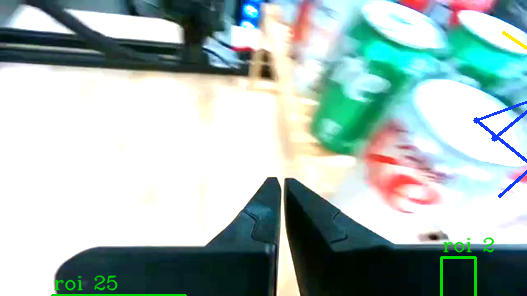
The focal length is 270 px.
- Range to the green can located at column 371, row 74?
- 7.2 inches.
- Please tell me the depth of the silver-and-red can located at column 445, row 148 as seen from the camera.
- 4.9 inches.
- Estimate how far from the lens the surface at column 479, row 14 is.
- 8.4 inches.
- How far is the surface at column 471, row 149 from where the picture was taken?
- 4.9 inches.
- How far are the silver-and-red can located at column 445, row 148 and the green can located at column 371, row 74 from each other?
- 3.1 inches.
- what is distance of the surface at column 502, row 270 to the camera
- 1.4 inches.
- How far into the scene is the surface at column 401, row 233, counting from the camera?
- 6.7 inches.
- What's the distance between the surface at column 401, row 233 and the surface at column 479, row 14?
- 7.4 inches.
